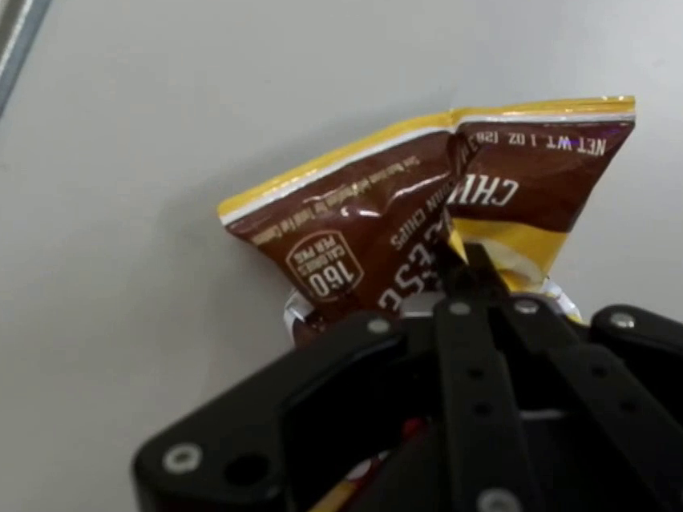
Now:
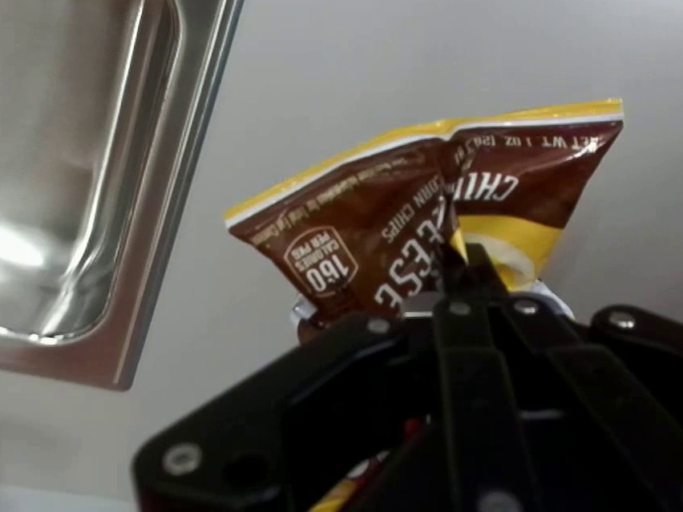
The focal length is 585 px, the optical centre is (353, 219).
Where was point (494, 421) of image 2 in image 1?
on the gripper
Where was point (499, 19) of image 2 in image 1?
[609, 82]
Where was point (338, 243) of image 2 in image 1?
moved
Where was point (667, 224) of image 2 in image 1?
out of view
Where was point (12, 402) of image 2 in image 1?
out of view
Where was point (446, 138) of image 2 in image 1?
moved
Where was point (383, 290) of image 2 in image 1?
moved
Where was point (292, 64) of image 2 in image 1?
[175, 114]
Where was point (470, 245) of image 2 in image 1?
moved
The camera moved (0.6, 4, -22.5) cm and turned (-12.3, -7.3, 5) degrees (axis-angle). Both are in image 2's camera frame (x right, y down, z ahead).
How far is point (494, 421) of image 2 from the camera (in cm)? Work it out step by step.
Same point in image 1: it moves with the camera, so can't triangulate
Estimated depth ≈ 8.3 cm
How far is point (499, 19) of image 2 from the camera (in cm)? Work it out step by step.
Same point in image 1: (609, 82)
Lens distortion: small
With the camera's turn undone = (609, 82) rotated by (12.3, 7.3, -5) degrees = (710, -105)
Disparity in x = 710 - 499 = 211 px
Pixels from centre = 710 - 353 = 357 px
Depth = (focal length × move right - pixels from centre × move ahead) / disparity = (585 × 0.6 - 357 × (-22.5)) / 211 = (351 - (-8032.5)) / 211 = 8383.5 / 211 = 39.7 cm
